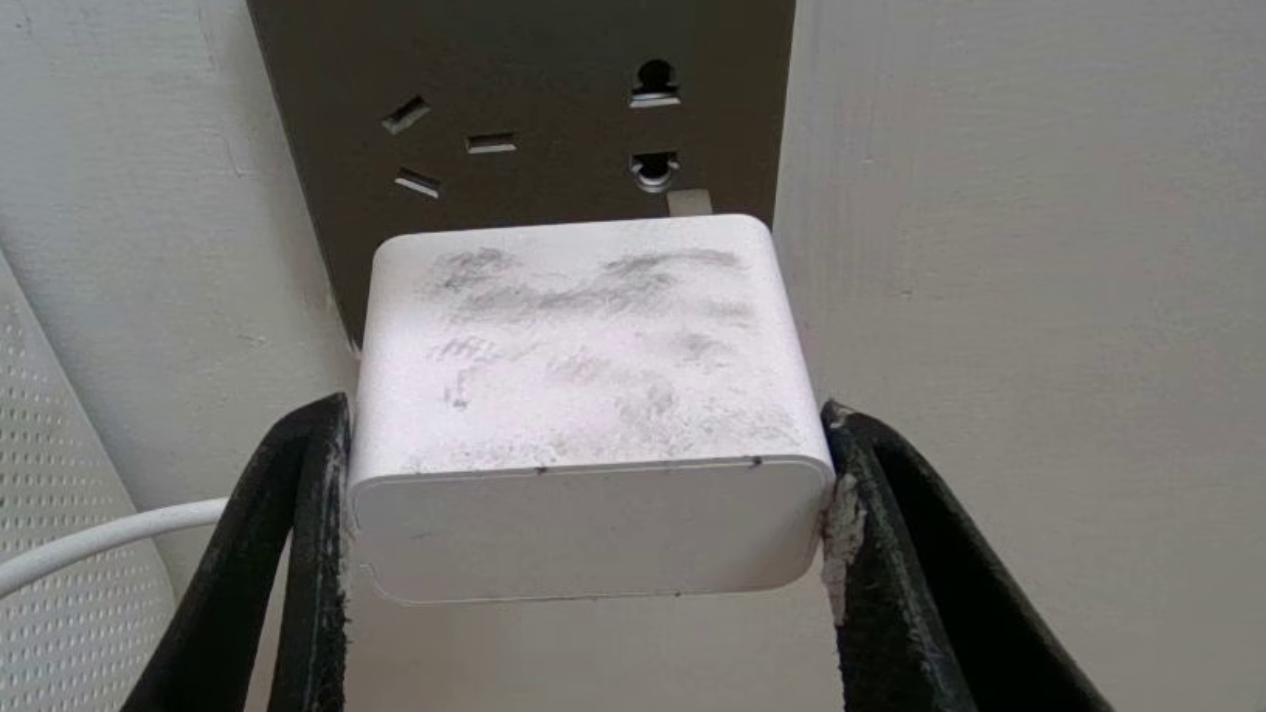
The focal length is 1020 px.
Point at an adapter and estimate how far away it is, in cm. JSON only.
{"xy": [587, 404], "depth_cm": 11.9}
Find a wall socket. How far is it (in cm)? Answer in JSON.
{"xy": [528, 124], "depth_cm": 17.4}
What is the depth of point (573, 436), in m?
0.12
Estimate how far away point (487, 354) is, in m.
0.12
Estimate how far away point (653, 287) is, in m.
0.13
